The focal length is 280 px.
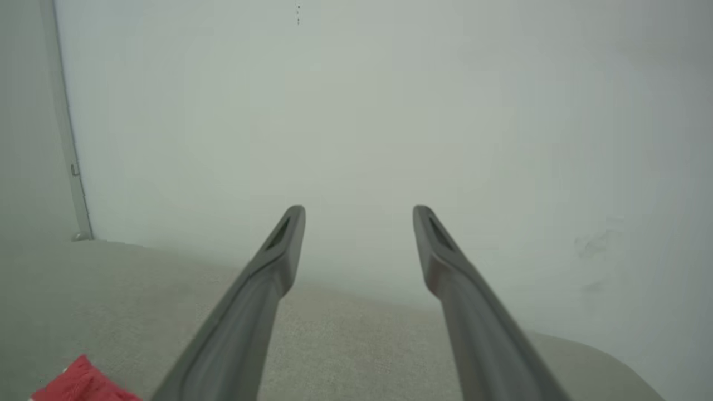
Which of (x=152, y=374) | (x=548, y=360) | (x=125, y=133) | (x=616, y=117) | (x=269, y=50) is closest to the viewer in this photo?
(x=152, y=374)

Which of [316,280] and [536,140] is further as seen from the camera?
[316,280]

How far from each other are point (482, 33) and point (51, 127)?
1.164 metres

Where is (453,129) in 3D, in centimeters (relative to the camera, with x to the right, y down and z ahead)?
(19.5, -13.5, 53.8)

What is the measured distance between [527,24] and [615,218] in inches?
15.61

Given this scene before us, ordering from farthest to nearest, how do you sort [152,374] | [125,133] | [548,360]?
[125,133], [548,360], [152,374]

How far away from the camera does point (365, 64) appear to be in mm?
555

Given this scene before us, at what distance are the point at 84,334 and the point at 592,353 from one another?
72.4cm

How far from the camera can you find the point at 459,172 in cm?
55.2

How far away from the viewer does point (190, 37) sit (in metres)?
0.643

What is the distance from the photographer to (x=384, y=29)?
1.747ft

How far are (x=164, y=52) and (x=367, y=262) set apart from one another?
72.7 cm

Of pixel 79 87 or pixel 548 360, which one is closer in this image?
pixel 548 360

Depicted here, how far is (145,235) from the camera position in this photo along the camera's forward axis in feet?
2.703

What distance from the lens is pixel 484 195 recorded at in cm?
54.9

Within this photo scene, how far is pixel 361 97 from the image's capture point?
1.874 ft

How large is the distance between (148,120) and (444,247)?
2.948ft

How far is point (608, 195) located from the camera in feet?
1.612

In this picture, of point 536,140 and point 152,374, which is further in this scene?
point 536,140

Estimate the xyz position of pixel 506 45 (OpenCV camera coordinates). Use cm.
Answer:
(27.7, -27.7, 48.6)

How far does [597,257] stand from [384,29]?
614mm

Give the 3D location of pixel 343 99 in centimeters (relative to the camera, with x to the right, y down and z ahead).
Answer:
(-2.4, -21.0, 58.1)

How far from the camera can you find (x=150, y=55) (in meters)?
0.682
